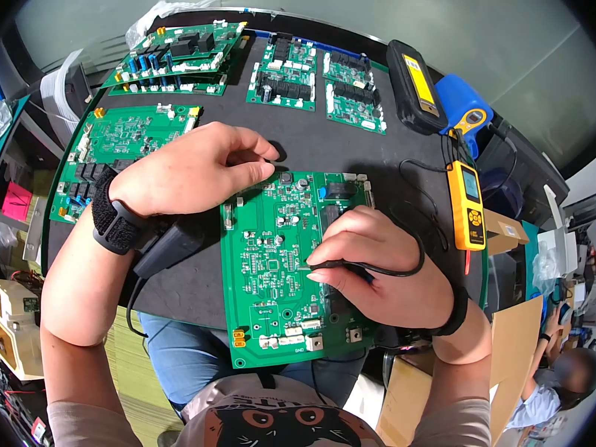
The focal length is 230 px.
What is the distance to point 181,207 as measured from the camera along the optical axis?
0.470ft

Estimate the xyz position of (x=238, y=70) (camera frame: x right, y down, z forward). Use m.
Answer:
(-0.089, -0.231, 0.281)

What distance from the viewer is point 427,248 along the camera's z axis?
0.902ft

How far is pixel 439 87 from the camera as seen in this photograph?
1.055 ft

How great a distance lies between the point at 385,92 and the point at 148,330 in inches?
30.74

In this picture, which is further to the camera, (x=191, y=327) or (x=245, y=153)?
(x=191, y=327)

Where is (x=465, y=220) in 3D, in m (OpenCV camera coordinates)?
(0.252, -0.005, 0.278)

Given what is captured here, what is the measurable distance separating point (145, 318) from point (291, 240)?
562 millimetres

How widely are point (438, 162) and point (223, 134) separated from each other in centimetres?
34.6

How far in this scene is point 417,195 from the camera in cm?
29.2

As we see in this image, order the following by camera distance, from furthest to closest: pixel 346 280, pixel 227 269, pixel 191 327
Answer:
pixel 191 327 > pixel 227 269 > pixel 346 280

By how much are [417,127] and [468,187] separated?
130 millimetres

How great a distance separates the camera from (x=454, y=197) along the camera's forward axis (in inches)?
11.75

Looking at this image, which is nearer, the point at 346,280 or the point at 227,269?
the point at 346,280

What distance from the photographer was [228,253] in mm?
213

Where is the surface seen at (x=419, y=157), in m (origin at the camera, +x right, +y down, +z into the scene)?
(0.194, -0.107, 0.319)

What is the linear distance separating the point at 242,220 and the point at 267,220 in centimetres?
2.5

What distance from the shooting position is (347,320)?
0.23 meters

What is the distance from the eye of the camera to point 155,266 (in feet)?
0.54

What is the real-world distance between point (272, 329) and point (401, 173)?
0.26 metres

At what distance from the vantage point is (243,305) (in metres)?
0.20

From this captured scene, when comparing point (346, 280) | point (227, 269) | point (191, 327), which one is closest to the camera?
point (346, 280)
